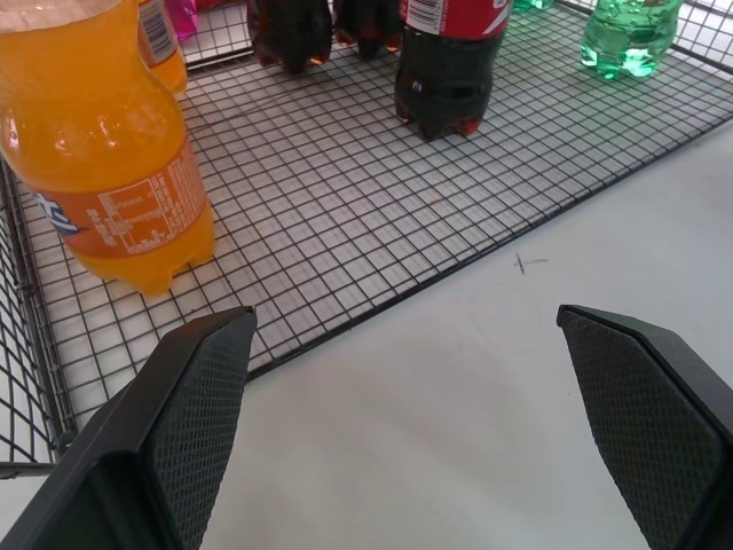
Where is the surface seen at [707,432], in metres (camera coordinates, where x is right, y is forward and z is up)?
(0.046, 0.059, -0.021)

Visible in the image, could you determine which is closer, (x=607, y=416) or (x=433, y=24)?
(x=607, y=416)

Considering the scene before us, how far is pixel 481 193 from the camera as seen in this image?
10.14 inches

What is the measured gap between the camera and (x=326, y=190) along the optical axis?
0.847ft

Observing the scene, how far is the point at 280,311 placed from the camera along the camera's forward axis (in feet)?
0.671

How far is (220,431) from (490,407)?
12.4cm

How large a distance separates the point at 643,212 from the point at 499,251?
3.57 inches

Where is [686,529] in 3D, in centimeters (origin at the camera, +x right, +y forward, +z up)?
(4.6, 6.3, -3.6)

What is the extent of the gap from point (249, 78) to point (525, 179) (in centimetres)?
21.4

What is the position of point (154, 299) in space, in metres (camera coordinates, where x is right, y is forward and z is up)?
(-0.099, 0.210, -0.011)

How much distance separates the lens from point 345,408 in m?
0.176

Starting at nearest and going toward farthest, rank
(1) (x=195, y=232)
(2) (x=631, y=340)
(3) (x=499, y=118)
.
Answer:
(2) (x=631, y=340) < (1) (x=195, y=232) < (3) (x=499, y=118)

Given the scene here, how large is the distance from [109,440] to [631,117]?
354 millimetres

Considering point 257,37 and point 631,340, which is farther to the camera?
point 257,37

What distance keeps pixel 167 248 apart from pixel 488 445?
152 mm

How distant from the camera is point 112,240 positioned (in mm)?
176

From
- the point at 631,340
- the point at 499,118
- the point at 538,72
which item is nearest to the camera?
the point at 631,340

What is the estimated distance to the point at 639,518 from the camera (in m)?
0.074

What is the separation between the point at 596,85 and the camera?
1.100ft

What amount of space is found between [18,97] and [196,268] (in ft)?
0.335

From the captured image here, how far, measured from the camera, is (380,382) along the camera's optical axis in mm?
184

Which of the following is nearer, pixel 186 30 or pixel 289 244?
pixel 289 244

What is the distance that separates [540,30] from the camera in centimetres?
39.4
